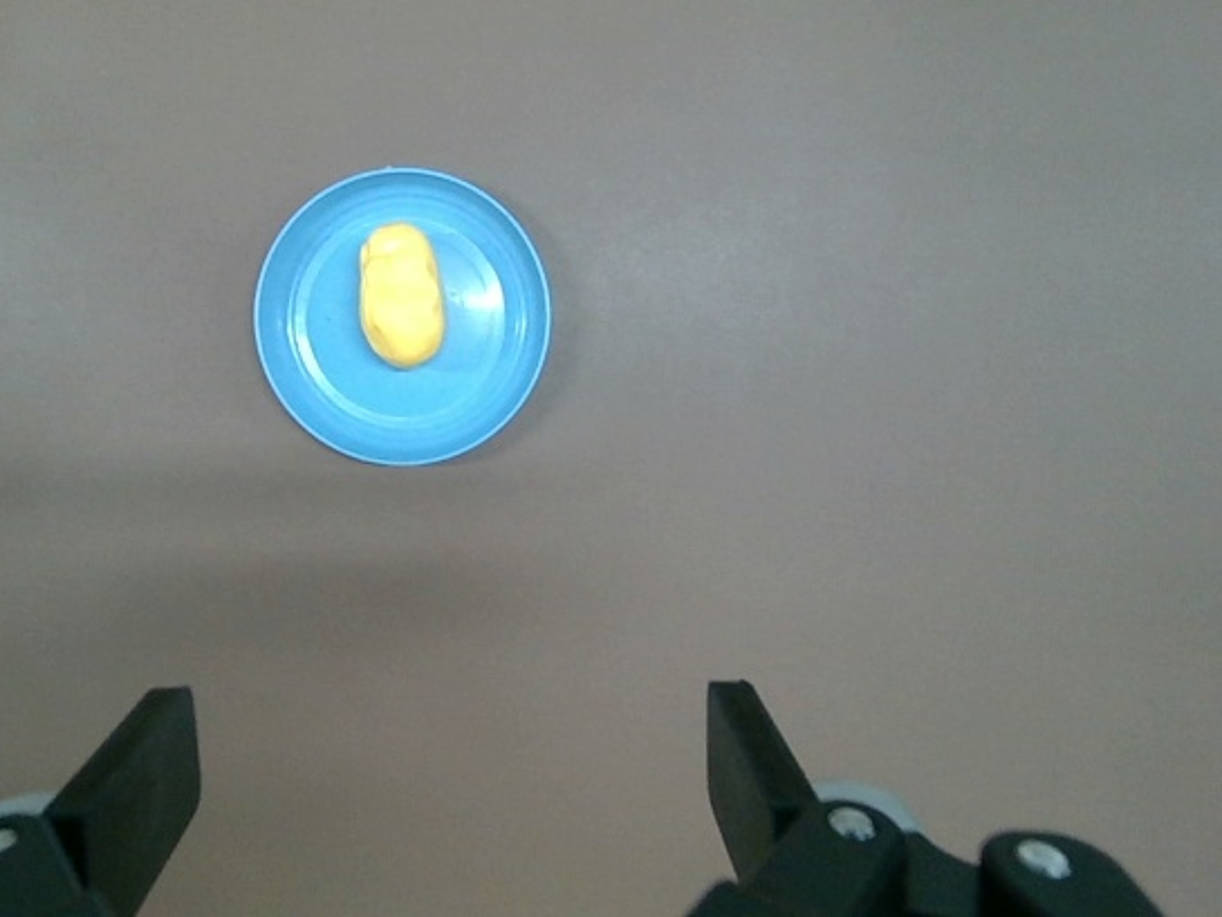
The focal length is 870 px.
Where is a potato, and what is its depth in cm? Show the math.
Position in the image: (400, 294)
Edge pixels: (402, 223), (402, 366)
Size in the image = 366 − 223 = 143 px
Real size ≈ 9.4 cm
Depth = focal length × real size / size in the image = 870 × 9.4 / 143 = 57.2 cm
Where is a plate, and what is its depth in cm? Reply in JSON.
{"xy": [487, 373], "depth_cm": 58.9}
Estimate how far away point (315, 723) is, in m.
0.611
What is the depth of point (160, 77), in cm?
59.7
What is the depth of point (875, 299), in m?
0.594
